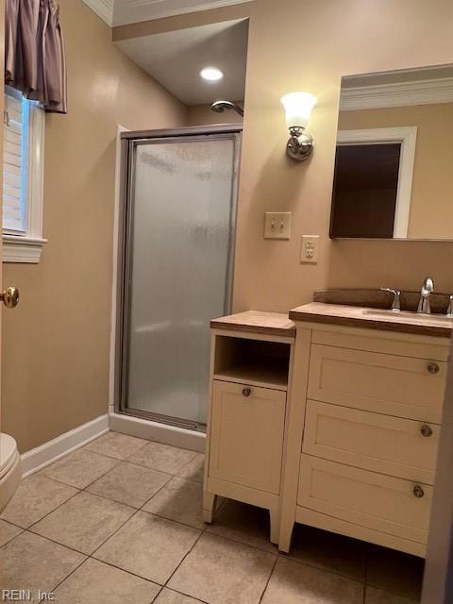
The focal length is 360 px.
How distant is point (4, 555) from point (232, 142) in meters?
2.02

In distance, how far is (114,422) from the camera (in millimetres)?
2242

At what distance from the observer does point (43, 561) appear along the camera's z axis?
1.23m

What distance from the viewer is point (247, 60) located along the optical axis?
1771mm

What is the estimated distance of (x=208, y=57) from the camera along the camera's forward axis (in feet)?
6.93

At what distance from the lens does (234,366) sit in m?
1.58

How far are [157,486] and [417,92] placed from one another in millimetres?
2098

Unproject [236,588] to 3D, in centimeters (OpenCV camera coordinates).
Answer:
(3, 93, 117)

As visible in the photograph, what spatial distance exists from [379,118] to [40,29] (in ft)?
4.88

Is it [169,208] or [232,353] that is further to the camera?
[169,208]

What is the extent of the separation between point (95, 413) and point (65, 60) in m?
1.86

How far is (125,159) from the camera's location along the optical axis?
216cm

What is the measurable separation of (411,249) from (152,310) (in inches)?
56.3

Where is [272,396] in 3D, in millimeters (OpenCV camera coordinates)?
(169, 351, 1339)

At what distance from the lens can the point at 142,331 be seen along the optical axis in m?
2.23

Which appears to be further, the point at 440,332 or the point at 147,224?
the point at 147,224

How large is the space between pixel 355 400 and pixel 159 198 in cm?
156

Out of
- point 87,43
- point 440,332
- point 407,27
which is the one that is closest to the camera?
point 440,332

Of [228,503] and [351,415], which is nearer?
[351,415]

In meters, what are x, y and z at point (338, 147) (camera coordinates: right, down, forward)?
(0.51, -0.70, 1.65)

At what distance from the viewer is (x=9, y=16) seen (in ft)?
4.47

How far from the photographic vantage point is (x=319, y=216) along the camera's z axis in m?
1.70

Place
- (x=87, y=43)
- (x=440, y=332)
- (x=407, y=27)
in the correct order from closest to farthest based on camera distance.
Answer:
1. (x=440, y=332)
2. (x=407, y=27)
3. (x=87, y=43)
